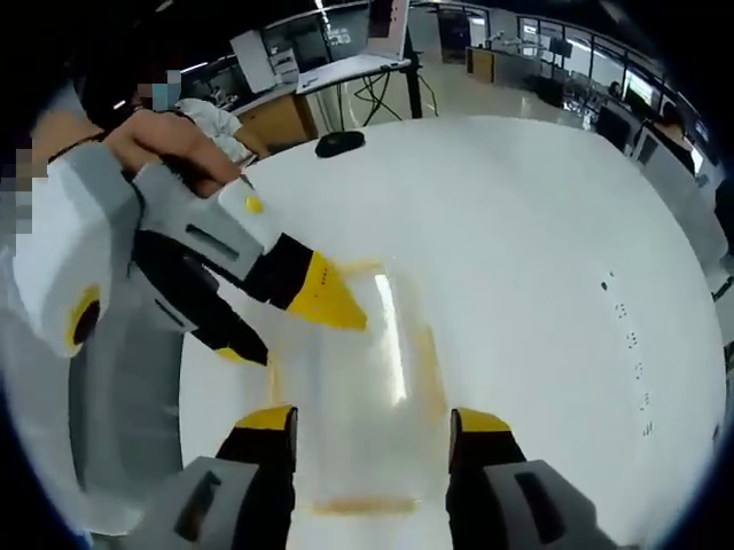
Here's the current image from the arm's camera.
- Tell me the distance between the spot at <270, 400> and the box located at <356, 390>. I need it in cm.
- 9.4 cm
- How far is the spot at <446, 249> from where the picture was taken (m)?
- 0.267 m
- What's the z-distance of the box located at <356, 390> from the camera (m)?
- 0.212 m
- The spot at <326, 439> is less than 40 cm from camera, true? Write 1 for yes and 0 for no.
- 1
